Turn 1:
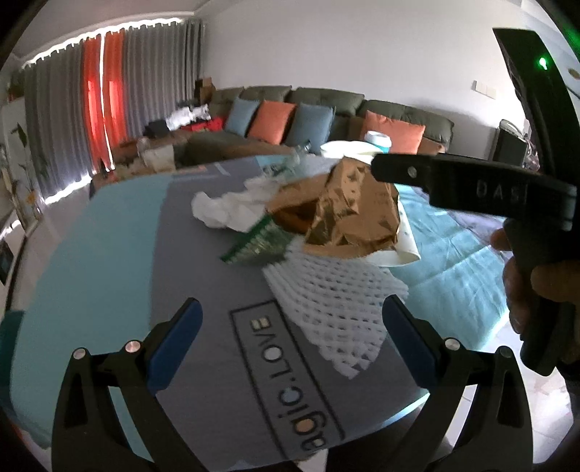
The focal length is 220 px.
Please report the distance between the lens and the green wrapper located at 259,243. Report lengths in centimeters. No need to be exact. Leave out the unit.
19
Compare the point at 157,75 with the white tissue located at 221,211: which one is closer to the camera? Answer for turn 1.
white tissue located at 221,211
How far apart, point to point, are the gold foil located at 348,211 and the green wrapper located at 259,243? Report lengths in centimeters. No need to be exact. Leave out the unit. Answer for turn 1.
8
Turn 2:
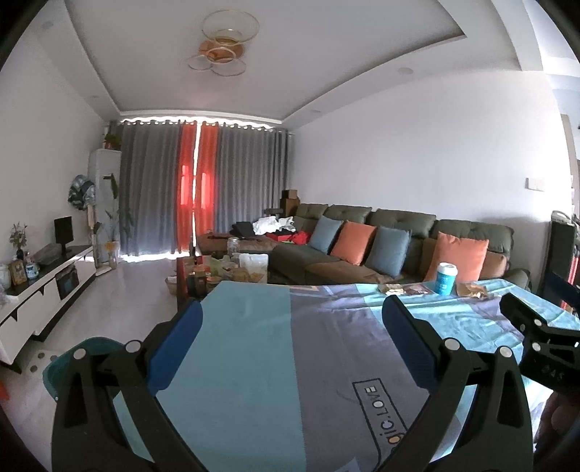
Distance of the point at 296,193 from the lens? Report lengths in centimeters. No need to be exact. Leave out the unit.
396
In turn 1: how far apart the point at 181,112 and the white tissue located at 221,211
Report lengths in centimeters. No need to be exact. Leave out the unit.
315
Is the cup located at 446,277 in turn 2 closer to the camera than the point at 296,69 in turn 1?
yes
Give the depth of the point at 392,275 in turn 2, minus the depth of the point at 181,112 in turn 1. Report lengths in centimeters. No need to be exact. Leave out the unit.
-84
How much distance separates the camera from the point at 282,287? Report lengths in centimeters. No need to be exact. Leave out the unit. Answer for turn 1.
17
